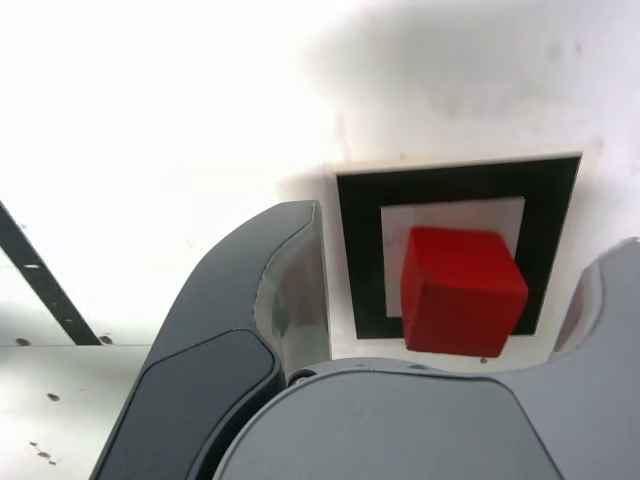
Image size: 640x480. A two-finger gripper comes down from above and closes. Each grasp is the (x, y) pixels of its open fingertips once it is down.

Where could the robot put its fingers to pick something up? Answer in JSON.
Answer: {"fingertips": [[395, 329], [544, 225]]}

